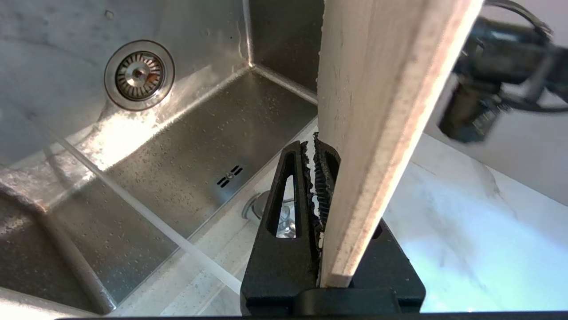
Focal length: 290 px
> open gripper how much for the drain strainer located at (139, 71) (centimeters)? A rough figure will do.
about 11 cm
